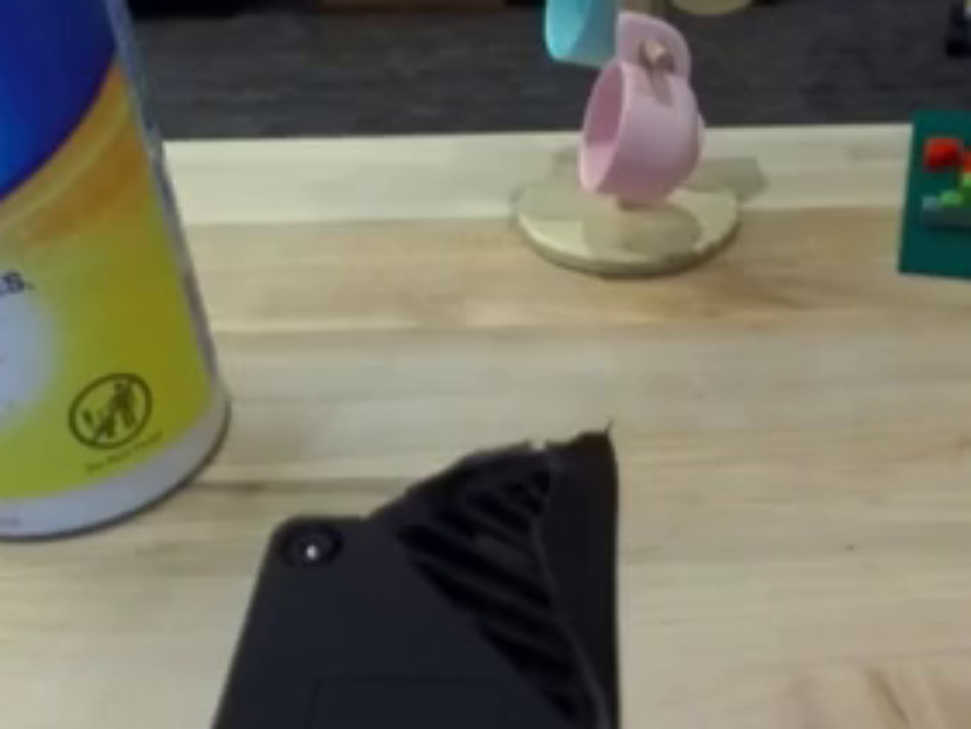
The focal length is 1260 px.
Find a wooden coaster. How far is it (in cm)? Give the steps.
Pixel: (599, 236)
Edges: (511, 209), (727, 243)
Span in the image = sqrt((727 - 511)^2 + (243 - 209)^2) = 219 px
Actual span ≈ 10.1 cm
Depth = focal length * actual span / span in the image = 1260 * 10.1 / 219 = 58.1 cm
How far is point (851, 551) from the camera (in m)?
0.410
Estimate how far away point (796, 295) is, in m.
0.532
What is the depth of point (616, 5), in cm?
52.2
